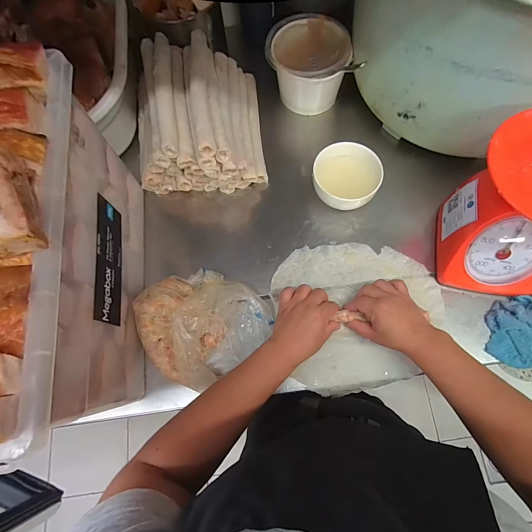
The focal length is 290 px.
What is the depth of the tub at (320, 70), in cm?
52.3
